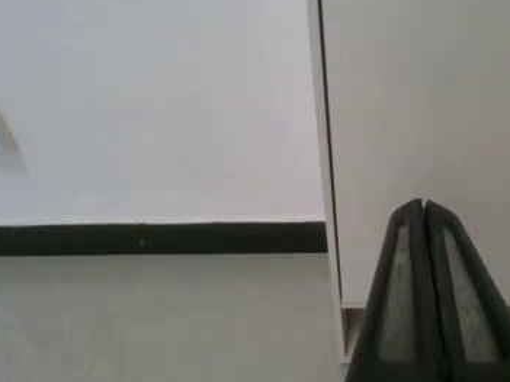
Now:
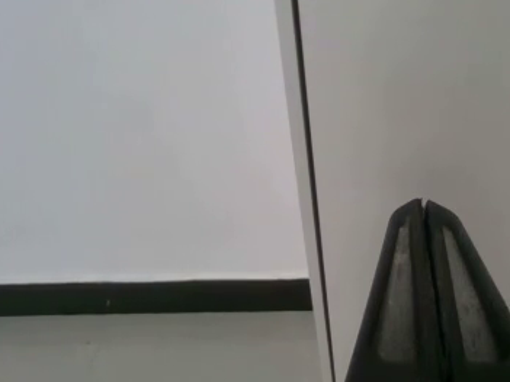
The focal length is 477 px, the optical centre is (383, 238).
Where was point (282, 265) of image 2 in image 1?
[297, 208]
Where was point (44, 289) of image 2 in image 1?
[88, 229]
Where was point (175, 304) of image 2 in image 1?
[201, 244]
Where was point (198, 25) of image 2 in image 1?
out of view
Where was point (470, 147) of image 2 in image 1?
[445, 66]
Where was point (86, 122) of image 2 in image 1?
[135, 77]
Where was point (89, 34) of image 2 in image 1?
[142, 0]
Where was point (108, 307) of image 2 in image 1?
[143, 246]
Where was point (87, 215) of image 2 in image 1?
[130, 161]
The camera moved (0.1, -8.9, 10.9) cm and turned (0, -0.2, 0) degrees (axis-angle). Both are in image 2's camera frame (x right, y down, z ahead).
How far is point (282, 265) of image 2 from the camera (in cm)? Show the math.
Same point in image 1: (297, 208)
Lens distortion: small
Corrected for the turn = (297, 208) rotated by (0, 0.2, 0) degrees = (299, 208)
Disparity in y = 208 - 265 = -57 px
Pixels from centre = 208 - 238 = -30 px
Depth = (focal length * move down - pixels from centre * move ahead) / disparity = (477 * (-8.9) - (-30) * 10.9) / (-57) = (-4245.3 - (-327)) / (-57) = -3918.3 / (-57) = 68.7 cm
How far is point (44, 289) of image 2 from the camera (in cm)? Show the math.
Same point in image 1: (88, 229)
Lens distortion: small
Corrected for the turn = (88, 229) rotated by (0, 0.2, 0) degrees = (90, 229)
Disparity in y = 229 - 289 = -60 px
Pixels from centre = 229 - 238 = -9 px
Depth = (focal length * move down - pixels from centre * move ahead) / disparity = (477 * (-8.9) - (-9) * 10.9) / (-60) = (-4245.3 - (-98.1)) / (-60) = -4147.2 / (-60) = 69.1 cm
